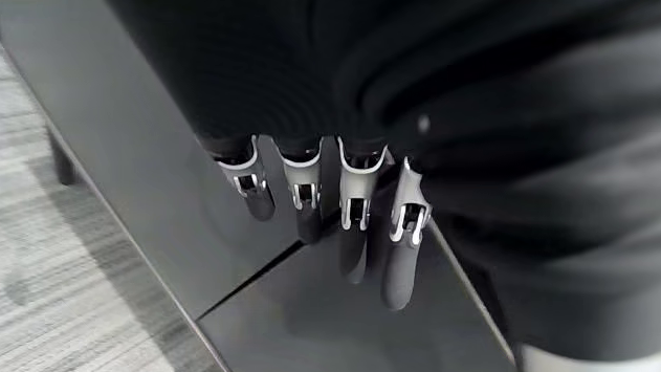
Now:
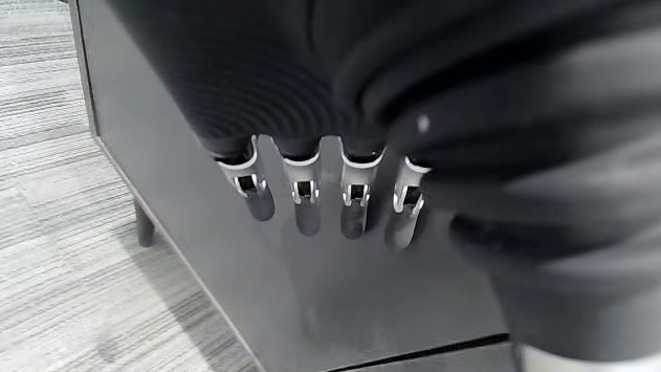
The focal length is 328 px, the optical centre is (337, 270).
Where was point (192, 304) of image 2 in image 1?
[117, 252]
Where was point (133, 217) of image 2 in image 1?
[51, 152]
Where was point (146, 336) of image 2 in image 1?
[63, 281]
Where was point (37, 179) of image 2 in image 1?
out of view
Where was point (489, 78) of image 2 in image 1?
on the gripper
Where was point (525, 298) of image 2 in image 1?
on the gripper
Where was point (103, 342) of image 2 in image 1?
[12, 283]
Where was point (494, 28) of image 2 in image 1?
on the gripper
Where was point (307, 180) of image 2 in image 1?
on the gripper
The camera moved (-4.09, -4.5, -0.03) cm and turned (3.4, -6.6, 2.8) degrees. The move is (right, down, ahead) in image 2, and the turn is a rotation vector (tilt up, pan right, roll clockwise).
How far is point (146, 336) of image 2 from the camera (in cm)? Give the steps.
Same point in image 1: (63, 281)
Lens distortion: small
Corrected for the turn = (63, 281) rotated by (-3.4, 6.6, -2.8) degrees = (122, 310)
Disparity in y = 310 - 336 = -26 px
Pixels from centre = 310 - 270 = 40 px
Depth = (focal length * move down - pixels from centre * move ahead) / disparity = (328 * (-4.5) - 40 * (-0.03)) / (-26) = (-1476 - (-1.2)) / (-26) = -1474.8 / (-26) = 56.7 cm
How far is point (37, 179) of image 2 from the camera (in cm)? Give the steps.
Same point in image 1: out of view, so can't triangulate
Depth by eye ~ 56.5 cm
